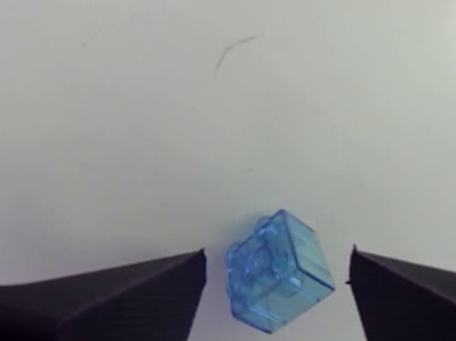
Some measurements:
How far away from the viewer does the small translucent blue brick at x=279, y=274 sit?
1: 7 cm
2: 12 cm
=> 2
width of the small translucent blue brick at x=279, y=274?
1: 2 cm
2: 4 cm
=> 2
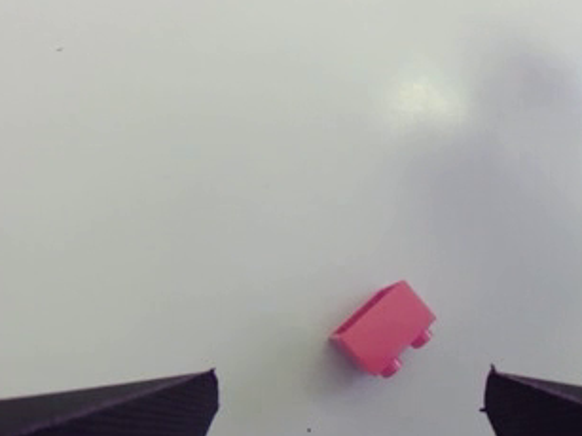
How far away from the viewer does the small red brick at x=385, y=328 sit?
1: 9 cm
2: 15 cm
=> 2
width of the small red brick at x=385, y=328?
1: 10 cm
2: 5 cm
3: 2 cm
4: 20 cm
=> 3
